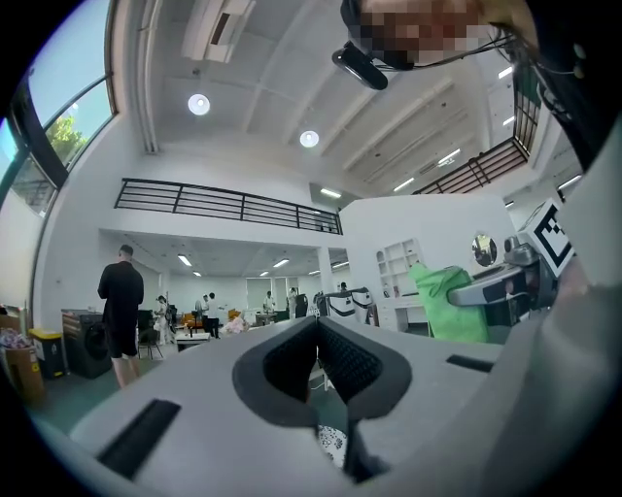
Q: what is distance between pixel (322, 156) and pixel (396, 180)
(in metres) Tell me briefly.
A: Estimated: 4.05 m.
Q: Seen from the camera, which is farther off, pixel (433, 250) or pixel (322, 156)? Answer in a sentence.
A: Pixel (322, 156) is further away.
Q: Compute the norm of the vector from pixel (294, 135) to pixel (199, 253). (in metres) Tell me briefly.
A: Around 4.73 m.
